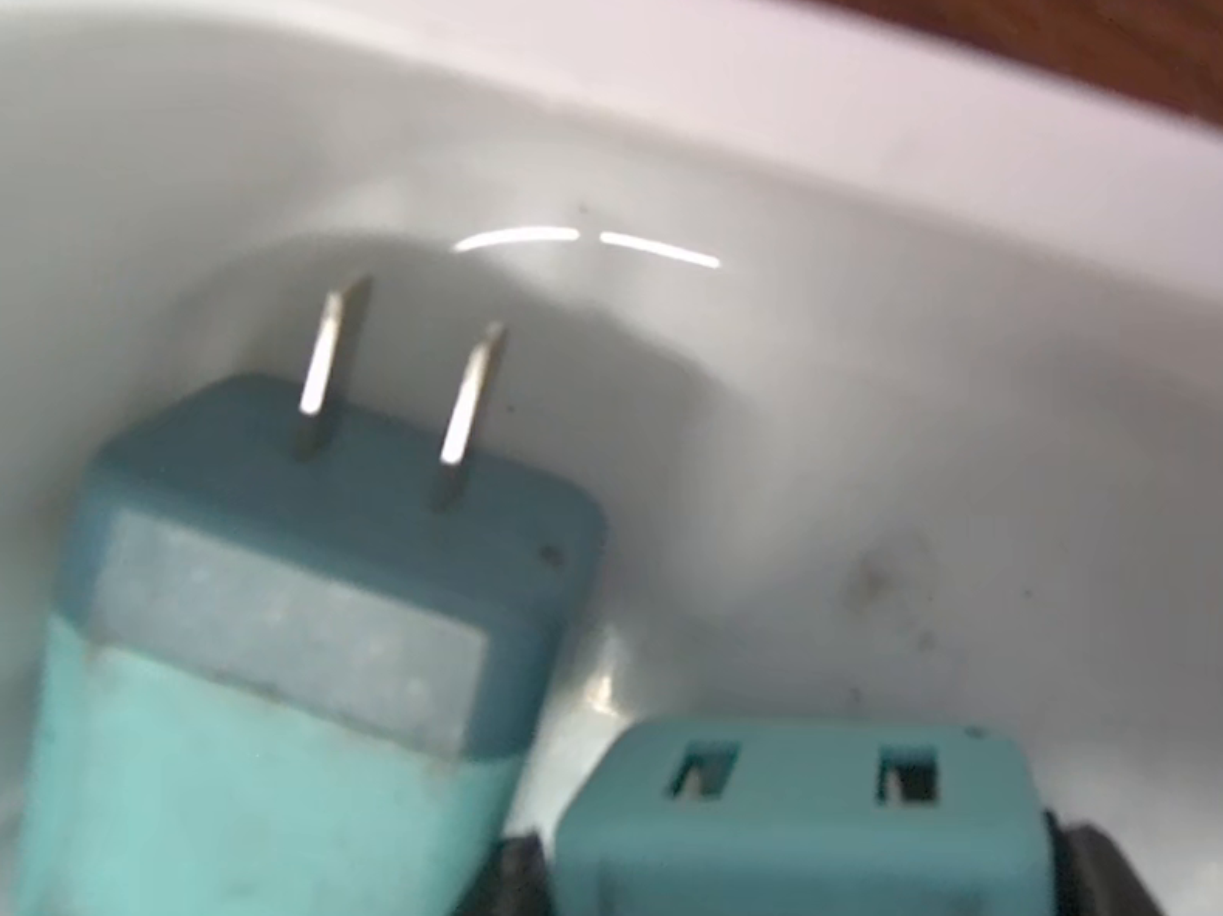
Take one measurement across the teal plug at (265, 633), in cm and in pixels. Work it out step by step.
Physical size ~ 3.9 cm
Opposite edges: (62, 566), (535, 723)
Apparent size = sqrt((535 - 62)**2 + (723 - 566)**2) = 498 px
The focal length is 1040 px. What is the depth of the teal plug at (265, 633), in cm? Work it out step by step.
Depth = focal length * physical size / apparent size = 1040 * 3.9 / 498 = 8.1 cm
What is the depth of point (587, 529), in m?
0.095
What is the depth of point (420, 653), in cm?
8.2
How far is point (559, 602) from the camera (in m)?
0.086
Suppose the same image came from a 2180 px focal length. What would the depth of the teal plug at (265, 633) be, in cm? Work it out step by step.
Depth = focal length * physical size / apparent size = 2180 * 3.9 / 498 = 17.1 cm
